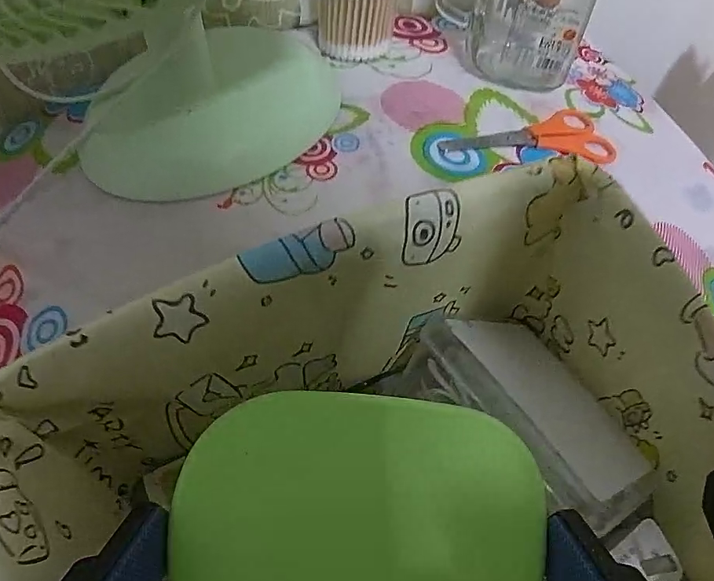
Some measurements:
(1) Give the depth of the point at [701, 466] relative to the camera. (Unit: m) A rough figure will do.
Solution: 0.12
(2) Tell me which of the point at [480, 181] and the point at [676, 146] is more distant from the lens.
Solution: point at [676, 146]
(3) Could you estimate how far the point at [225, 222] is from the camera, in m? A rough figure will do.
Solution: 0.25
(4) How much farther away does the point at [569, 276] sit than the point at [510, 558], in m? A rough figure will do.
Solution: 0.06
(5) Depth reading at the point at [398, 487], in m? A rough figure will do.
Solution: 0.10
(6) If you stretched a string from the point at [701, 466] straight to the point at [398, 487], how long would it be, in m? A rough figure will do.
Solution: 0.10
